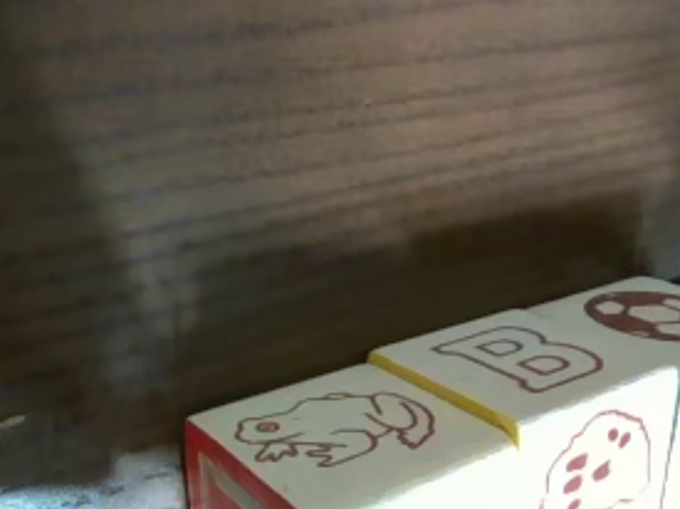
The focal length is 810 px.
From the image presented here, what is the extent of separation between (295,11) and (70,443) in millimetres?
60

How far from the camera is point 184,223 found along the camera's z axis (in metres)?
0.097

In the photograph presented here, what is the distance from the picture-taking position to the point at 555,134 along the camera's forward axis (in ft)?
0.433

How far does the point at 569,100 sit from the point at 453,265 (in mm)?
31

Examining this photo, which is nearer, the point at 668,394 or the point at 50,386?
the point at 50,386

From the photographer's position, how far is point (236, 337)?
106 mm

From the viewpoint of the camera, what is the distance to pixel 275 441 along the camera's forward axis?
0.098m

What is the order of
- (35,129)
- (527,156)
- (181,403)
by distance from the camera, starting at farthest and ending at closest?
(527,156) > (181,403) > (35,129)

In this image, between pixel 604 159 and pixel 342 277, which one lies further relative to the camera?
pixel 604 159

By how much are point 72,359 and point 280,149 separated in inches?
1.45

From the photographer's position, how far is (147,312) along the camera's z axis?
0.097m

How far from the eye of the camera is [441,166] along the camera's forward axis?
0.394ft

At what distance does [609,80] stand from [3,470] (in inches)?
4.23

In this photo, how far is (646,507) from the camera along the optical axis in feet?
0.382

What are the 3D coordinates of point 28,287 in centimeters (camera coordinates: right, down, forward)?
(-3.6, 0.4, 8.8)

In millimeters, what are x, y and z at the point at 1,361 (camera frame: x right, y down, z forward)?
(-39, 12, 88)

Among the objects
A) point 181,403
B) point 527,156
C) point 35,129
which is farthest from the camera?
point 527,156

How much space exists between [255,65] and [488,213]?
47 mm

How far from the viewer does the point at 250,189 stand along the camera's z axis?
0.102 m

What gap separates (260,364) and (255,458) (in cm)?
1.8

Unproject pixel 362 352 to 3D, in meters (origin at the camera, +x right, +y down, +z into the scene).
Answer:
(0.003, 0.015, 0.120)

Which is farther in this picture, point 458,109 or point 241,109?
point 458,109

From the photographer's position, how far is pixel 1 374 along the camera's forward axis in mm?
88
